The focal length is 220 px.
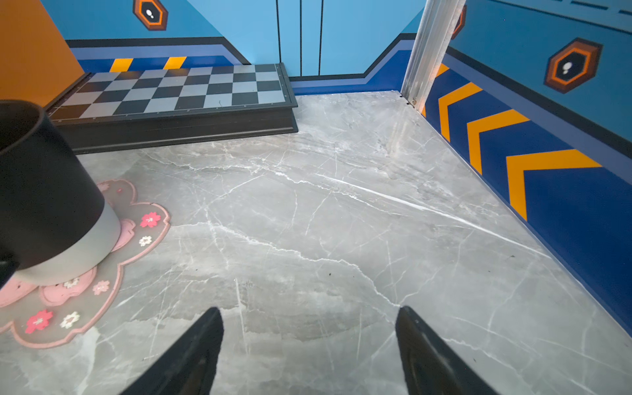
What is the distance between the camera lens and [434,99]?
42.4 cm

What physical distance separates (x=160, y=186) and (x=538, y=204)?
446 mm

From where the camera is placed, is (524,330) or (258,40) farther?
(258,40)

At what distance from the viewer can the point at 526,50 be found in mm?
267

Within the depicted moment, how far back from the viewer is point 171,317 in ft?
0.529

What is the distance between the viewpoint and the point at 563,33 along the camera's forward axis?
0.232m

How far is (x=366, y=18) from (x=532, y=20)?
0.221 meters

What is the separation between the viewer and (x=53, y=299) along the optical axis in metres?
0.166

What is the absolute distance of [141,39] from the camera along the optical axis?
348 mm

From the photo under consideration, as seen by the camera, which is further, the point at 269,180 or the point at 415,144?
the point at 415,144

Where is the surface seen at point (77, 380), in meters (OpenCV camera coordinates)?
(-0.143, 0.110, 0.137)

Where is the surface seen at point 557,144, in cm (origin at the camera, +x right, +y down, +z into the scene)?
(27.7, -4.8, 24.6)

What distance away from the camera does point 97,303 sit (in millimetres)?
165

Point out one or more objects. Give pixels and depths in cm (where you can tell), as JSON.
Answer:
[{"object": "black cup", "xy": [37, 184]}, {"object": "flower coaster", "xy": [102, 294], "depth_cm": 16.9}]

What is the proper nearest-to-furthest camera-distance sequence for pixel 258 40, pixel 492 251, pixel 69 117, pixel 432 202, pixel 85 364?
pixel 85 364, pixel 492 251, pixel 432 202, pixel 69 117, pixel 258 40

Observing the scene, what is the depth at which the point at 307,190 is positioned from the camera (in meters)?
0.249

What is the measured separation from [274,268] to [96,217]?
0.471 ft

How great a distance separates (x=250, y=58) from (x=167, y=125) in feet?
0.630
